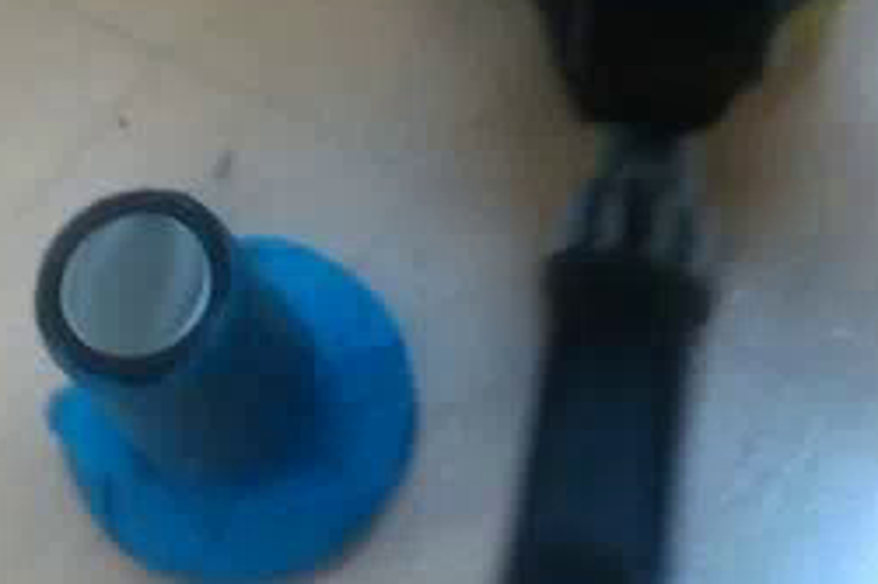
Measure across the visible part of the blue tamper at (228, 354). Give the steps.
Real span ≈ 4.9 cm
Edges: (140, 561), (278, 240)
Span in pixels = √((278 - 140)² + (561 - 240)²) = 349 px
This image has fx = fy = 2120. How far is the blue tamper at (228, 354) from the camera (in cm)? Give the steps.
Depth = focal length · real span / span in pixels = 2120 · 4.9 / 349 = 29.8 cm
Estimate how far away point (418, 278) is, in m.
0.325
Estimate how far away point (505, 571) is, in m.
0.289
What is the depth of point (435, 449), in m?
0.315
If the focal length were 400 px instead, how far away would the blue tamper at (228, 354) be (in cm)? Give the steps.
Depth = focal length · real span / span in pixels = 400 · 4.9 / 349 = 5.6 cm
